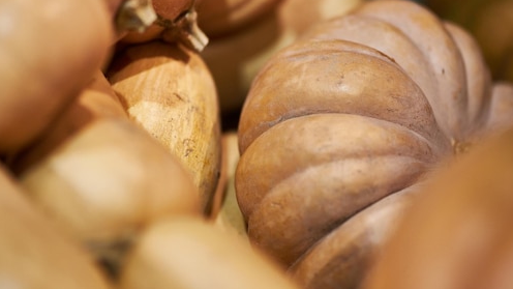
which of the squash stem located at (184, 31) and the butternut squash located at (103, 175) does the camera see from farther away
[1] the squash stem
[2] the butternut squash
1
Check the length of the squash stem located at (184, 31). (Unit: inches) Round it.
2 in
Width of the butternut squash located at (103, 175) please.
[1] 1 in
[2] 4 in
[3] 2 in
2
